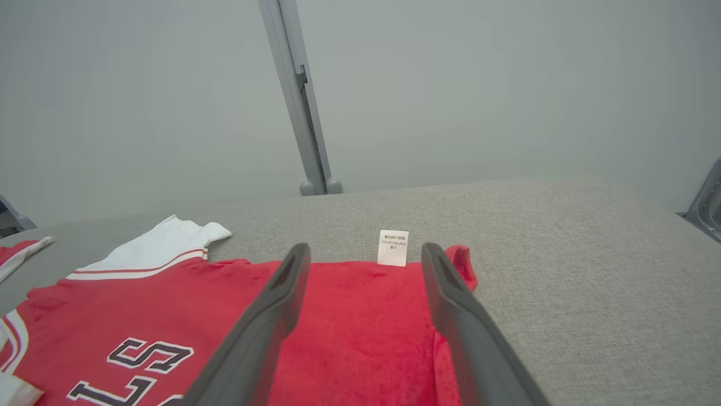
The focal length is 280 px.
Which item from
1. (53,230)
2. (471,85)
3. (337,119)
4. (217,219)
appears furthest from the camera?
(337,119)

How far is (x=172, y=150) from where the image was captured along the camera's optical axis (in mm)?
690

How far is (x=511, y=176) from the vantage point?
671 millimetres

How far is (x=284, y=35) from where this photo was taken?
545 mm

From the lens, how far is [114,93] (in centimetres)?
61.3

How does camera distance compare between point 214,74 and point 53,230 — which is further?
point 214,74

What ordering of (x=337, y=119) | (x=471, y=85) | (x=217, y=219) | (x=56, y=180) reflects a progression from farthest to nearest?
(x=56, y=180) > (x=337, y=119) > (x=471, y=85) > (x=217, y=219)

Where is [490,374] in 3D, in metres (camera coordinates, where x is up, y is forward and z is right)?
(-0.033, 0.061, 0.029)

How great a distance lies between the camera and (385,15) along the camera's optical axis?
50.9 centimetres

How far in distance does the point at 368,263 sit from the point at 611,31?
0.646 m

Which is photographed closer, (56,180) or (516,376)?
(516,376)

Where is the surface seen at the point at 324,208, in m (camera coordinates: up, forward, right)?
(0.022, 0.364, -0.048)

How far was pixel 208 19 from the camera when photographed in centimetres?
52.8

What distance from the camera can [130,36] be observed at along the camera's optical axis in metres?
0.547

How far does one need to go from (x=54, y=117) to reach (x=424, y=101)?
2.923 feet

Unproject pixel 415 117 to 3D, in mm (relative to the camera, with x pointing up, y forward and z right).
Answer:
(236, 612, 119)

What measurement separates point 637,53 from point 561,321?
0.634 m

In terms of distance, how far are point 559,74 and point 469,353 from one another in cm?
68.2

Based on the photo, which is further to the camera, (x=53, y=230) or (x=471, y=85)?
(x=471, y=85)

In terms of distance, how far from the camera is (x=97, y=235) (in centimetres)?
38.7

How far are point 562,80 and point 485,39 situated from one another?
0.181m

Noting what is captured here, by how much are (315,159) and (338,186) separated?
3.53 inches

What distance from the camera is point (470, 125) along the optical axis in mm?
611
